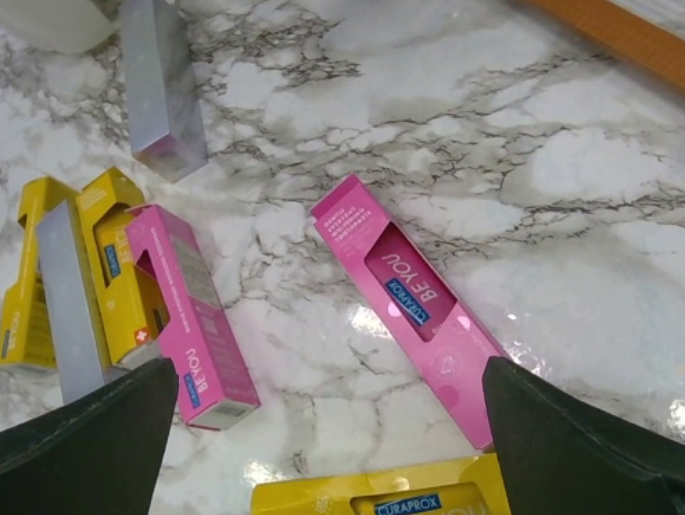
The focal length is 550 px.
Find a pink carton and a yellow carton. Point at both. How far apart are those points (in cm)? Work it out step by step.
Pink carton: at (445, 340), depth ≈ 26.4 cm
Yellow carton: at (451, 500), depth ≈ 24.5 cm
Gap across the image ≈ 7.1 cm
Depth gap = 26.4 - 24.5 = 1.9 cm
Straight-line distance = √(gap across the image² + depth gap²) = √(7.1² + 1.9²) = 7.3 cm
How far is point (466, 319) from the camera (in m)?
0.26
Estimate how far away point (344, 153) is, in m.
0.37
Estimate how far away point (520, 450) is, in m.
0.12
